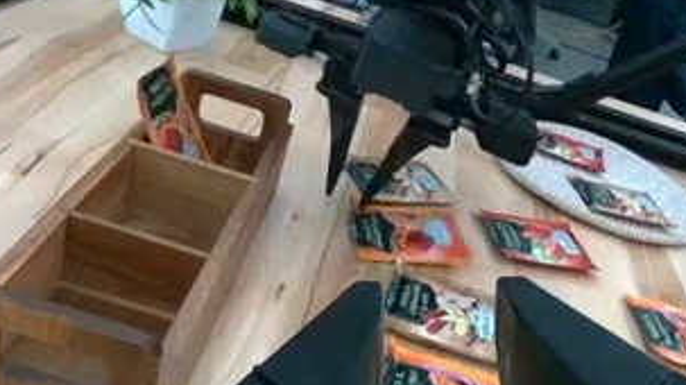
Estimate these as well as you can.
how much farther is the surface at (639, 234) compared to the surface at (198, 180)
Answer in a sentence.
=> The difference in camera distance, the surface at (639, 234) minus the surface at (198, 180), is 17.6 cm.
Find the distance between the surface at (438, 48) and the surface at (127, 345). Answer in a sentence.
=> Going straight from the surface at (438, 48) to the surface at (127, 345) covers 22.7 cm.
Roughly how far is the surface at (71, 50) from the surface at (370, 275) in the actual scene? Answer in a sentence.
=> The surface at (71, 50) and the surface at (370, 275) are 31.6 cm apart.
